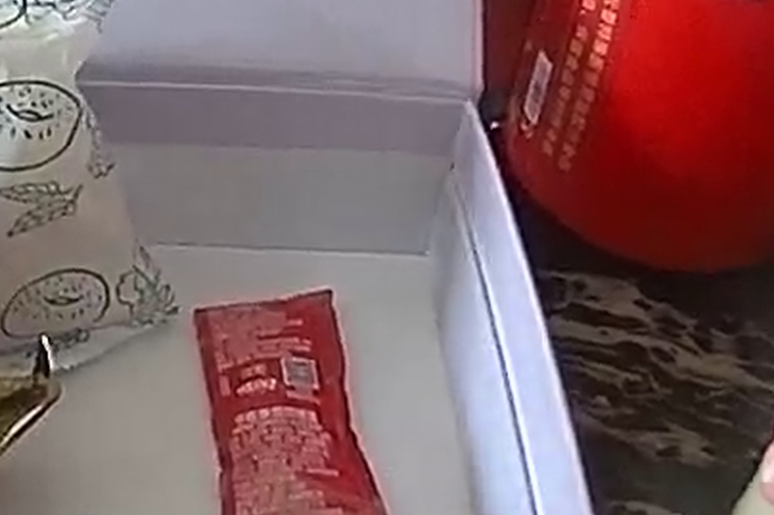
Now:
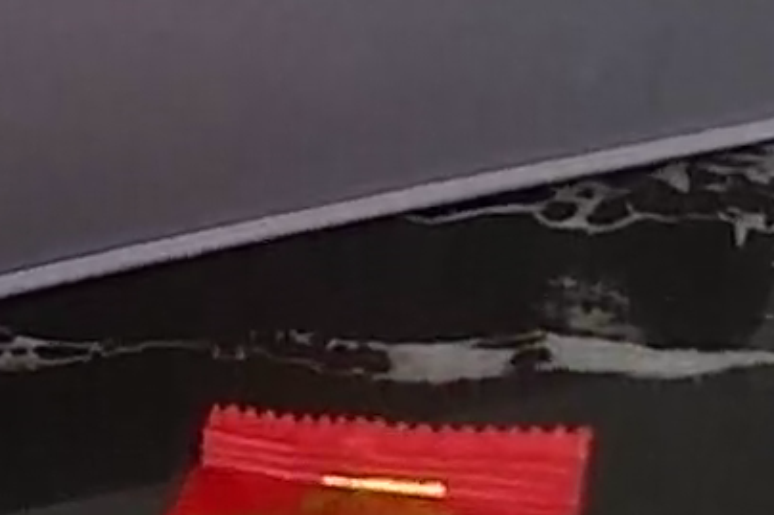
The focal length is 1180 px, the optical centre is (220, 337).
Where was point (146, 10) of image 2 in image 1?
out of view
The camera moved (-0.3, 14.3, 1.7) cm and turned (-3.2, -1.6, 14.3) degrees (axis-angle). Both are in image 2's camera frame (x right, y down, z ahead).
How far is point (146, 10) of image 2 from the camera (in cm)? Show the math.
Same point in image 1: out of view, so can't triangulate
Depth by eye ≈ 14.5 cm
